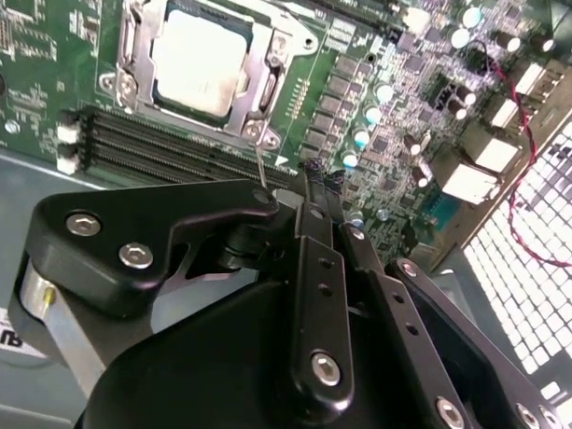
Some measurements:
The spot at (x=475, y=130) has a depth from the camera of 7.5 in.
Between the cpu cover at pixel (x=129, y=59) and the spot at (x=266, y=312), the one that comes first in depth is the spot at (x=266, y=312).
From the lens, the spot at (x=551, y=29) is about 6.8 in away.
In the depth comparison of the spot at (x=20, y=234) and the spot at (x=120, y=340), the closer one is the spot at (x=120, y=340).
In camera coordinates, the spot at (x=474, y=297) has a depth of 7.2 in.
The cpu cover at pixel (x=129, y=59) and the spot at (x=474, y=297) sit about 8.3 in from each other.
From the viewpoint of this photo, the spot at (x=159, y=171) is 8.8 in away.
